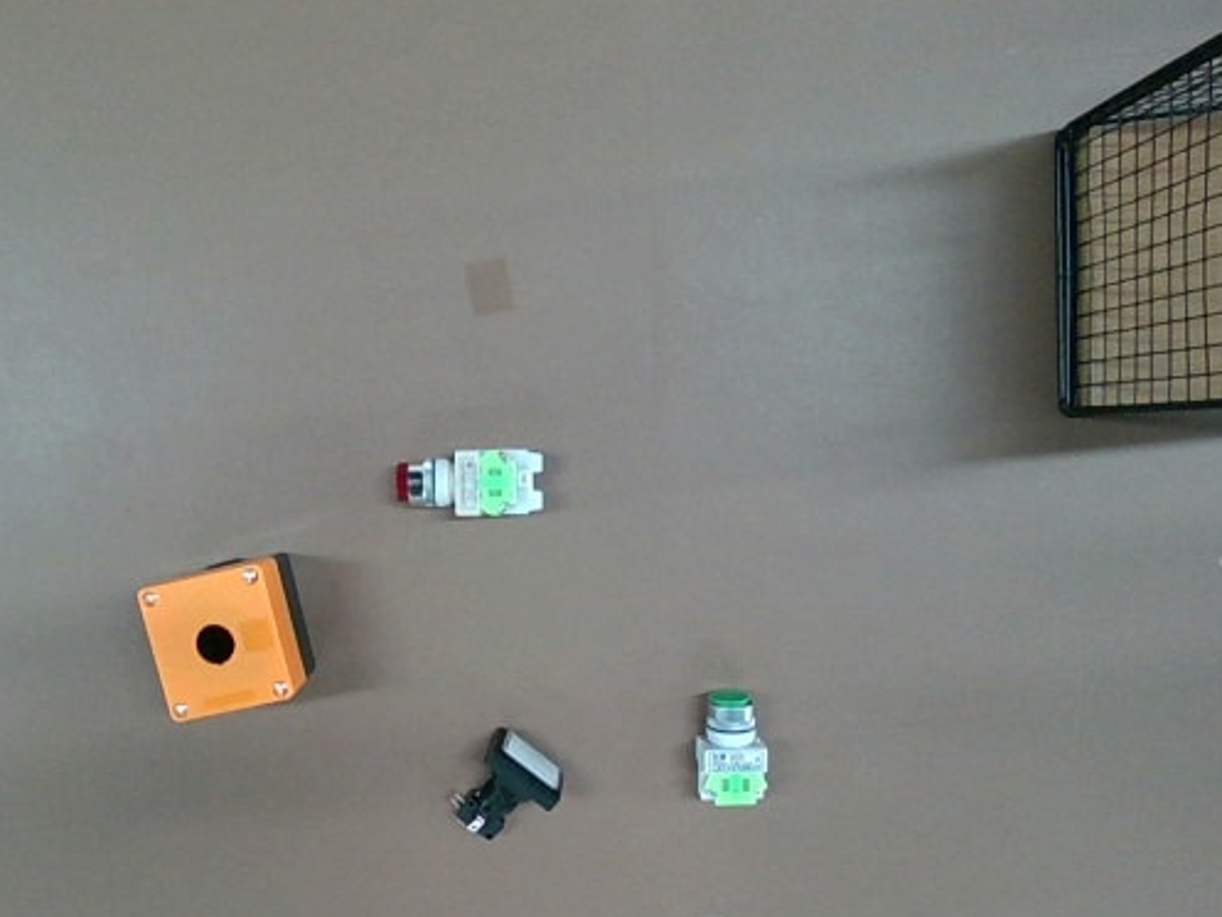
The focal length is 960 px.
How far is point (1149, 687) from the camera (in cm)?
56.3
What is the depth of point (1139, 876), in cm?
58.1
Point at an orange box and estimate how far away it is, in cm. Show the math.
Position in the image: (227, 625)
Edges: (211, 568), (245, 707)
Size in the image = √((245 − 211)² + (707 − 568)²) = 143 px
Physical size ≈ 7.8 cm
Depth = focal length × physical size / size in the image = 960 × 7.8 / 143 = 52.4 cm
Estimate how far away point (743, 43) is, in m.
0.518
